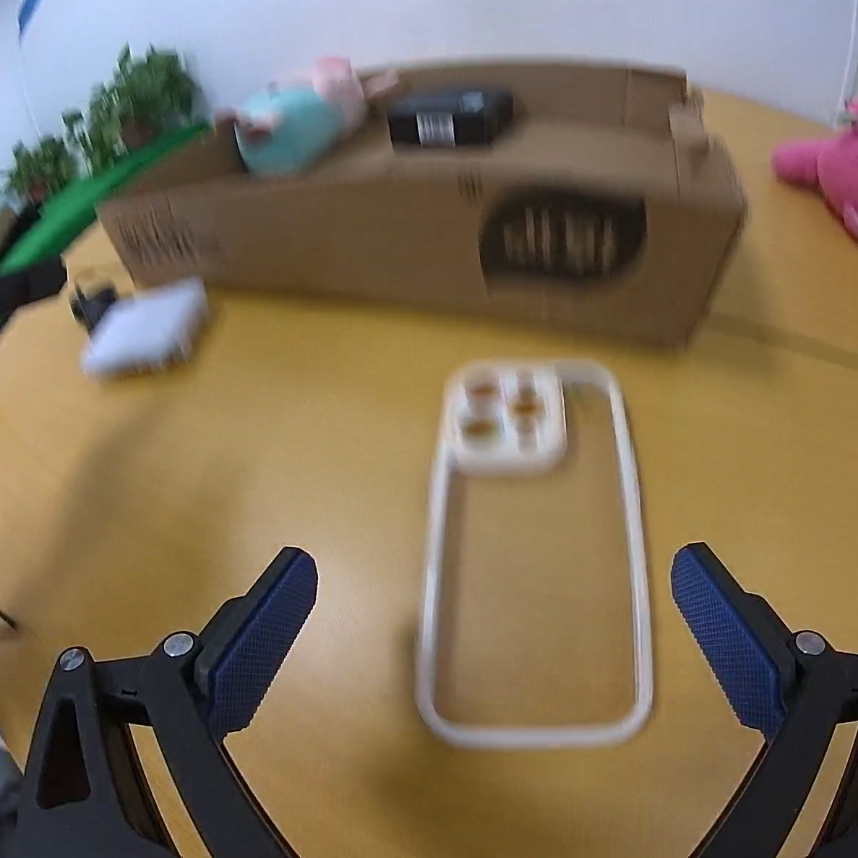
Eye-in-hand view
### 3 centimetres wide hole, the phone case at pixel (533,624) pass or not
Nope

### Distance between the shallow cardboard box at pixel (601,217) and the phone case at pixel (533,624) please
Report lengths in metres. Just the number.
0.150

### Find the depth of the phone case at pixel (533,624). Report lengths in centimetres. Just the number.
14.1

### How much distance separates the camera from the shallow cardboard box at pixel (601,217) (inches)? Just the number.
6.1

